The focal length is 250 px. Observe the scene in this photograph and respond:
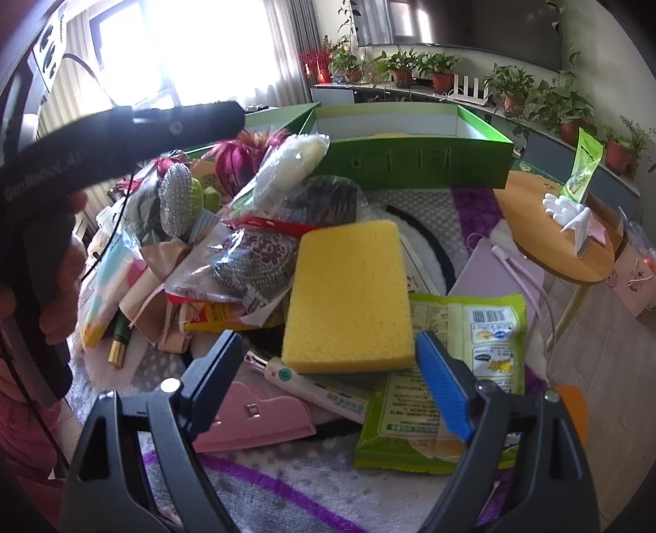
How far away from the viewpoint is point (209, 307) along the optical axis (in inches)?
6.93

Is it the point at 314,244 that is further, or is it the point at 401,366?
the point at 314,244

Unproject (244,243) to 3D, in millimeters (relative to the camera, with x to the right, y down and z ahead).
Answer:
(-62, -17, 176)

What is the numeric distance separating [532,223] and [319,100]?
242.1 cm

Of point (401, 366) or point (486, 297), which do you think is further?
point (486, 297)

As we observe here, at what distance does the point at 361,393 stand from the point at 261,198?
153 millimetres

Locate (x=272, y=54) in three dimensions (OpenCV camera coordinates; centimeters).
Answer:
(-60.9, -221.3, 187.3)

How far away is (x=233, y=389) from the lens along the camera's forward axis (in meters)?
0.14

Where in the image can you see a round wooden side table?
(545,230)

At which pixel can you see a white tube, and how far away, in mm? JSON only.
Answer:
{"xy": [320, 390], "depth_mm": 141}

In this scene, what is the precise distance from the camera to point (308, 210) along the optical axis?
204 mm

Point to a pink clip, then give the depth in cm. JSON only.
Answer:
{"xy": [254, 418], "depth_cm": 13.0}

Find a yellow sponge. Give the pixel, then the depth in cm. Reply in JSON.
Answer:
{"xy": [349, 295], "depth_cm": 13.7}

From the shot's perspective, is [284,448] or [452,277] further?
[452,277]

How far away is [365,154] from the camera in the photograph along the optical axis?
0.863ft

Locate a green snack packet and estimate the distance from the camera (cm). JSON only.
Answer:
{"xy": [411, 408], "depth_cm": 11.3}

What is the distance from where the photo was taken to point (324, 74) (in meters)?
1.91

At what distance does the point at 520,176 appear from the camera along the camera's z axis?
49.3cm

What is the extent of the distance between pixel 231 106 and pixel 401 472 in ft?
0.69

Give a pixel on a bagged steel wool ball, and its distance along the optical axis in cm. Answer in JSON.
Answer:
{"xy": [254, 263], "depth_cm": 16.9}

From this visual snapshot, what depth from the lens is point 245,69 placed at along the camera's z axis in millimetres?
1881

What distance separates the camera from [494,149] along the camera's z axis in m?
0.23

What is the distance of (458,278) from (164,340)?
262mm
